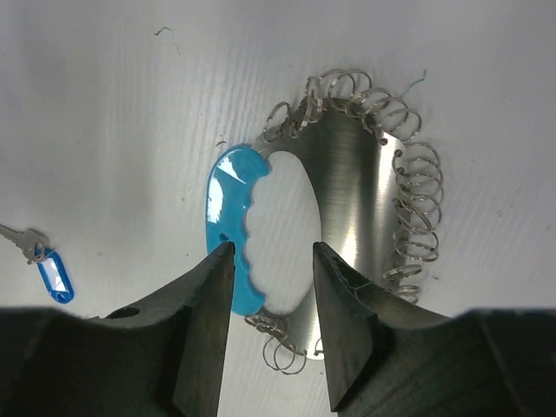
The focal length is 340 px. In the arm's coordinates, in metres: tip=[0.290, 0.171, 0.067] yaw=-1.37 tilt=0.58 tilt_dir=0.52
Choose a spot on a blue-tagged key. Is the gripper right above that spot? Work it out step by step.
Blue-tagged key: at (29, 241)
Where the gripper would land: (294, 206)
Offset right in the image ≈ -0.200 m
Offset up in the image ≈ -0.041 m
Image right, in the arm's axes = (cos(yaw), sin(yaw)) = (cos(-1.37), sin(-1.37)) = (0.199, -0.980)
Image up, in the arm's axes = (-sin(yaw), cos(yaw)) = (0.980, 0.199)
Move = offset right · image right + offset up · image up = -0.200 · (0.199, -0.980) + (-0.041) · (0.980, 0.199) = (-0.080, 0.188) m
Target = tip + move = (0.290, 0.171) + (-0.080, 0.188) = (0.210, 0.359) m
Length of the move = √((-0.080)² + 0.188²) = 0.204 m
Lined up (within 0.02 m)? 0.204 ≥ 0.02, so no
